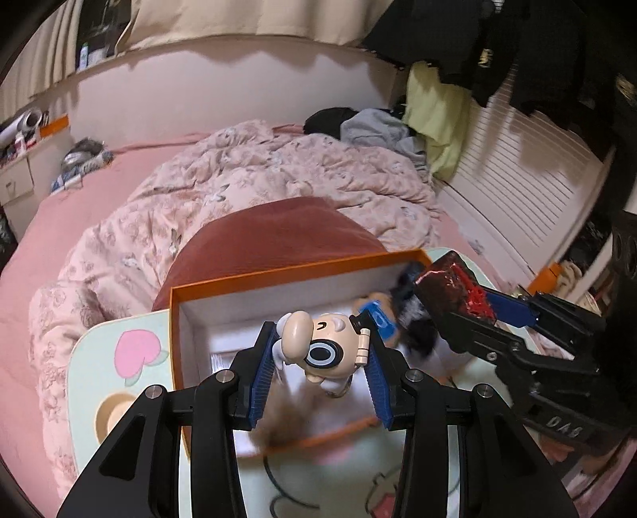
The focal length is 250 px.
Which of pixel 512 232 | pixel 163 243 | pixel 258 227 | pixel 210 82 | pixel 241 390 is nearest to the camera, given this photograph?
pixel 241 390

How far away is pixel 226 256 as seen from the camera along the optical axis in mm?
273

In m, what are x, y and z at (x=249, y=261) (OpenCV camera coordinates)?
(-0.075, -0.007, 0.268)

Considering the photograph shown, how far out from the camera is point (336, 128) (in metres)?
1.044

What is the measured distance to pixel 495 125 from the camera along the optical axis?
59.3cm

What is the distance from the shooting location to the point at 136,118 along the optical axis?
795mm

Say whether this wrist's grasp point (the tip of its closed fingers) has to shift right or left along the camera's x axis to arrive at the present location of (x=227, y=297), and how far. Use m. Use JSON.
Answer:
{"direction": "left", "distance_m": 0.072}

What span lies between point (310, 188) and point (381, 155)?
514mm

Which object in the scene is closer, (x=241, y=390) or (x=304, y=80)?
(x=241, y=390)

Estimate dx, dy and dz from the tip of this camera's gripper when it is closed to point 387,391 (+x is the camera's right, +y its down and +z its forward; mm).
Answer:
(24, 6, -60)

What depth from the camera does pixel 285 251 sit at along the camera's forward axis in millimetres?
287

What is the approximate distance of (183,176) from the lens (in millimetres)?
657

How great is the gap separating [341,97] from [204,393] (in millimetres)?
1373

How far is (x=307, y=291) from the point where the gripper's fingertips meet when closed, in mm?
91

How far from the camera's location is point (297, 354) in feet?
0.319

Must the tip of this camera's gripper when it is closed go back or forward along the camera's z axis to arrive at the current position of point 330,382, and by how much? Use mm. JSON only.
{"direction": "back", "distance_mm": 29}

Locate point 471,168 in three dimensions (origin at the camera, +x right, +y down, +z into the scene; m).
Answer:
(0.605, -0.387, 0.760)

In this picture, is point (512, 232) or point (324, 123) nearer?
point (512, 232)

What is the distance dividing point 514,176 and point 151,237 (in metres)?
1.093

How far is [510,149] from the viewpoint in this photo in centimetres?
56.7

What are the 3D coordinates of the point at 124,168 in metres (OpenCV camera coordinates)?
(-0.835, -0.433, 0.760)

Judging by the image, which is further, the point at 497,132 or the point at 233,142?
the point at 233,142

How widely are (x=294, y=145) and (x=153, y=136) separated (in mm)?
750

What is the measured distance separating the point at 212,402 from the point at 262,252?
22.6cm

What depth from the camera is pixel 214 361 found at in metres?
0.184

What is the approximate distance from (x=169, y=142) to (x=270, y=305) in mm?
1191

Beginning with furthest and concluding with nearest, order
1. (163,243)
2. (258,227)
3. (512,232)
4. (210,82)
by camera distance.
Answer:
(210,82), (512,232), (163,243), (258,227)
